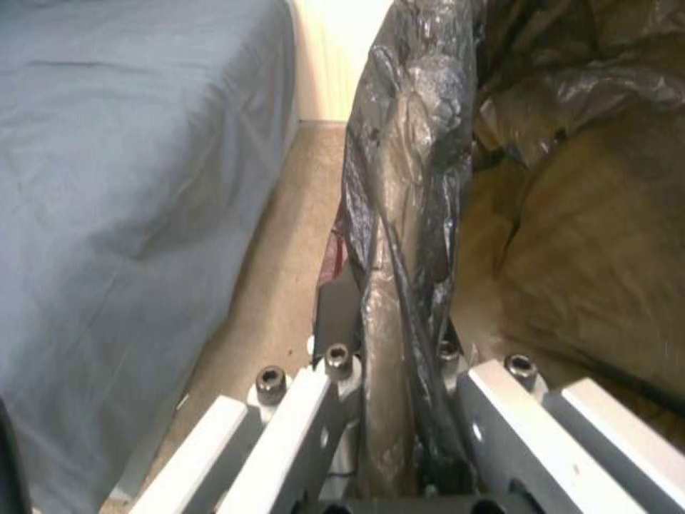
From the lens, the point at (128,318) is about 36.1 centimeters away.
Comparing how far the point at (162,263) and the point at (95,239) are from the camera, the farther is the point at (162,263).
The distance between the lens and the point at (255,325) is 65.2 centimeters.
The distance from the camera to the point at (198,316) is 46.3 centimeters.
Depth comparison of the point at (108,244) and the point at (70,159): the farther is the point at (70,159).
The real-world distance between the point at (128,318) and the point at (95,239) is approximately 6.7 centimeters.
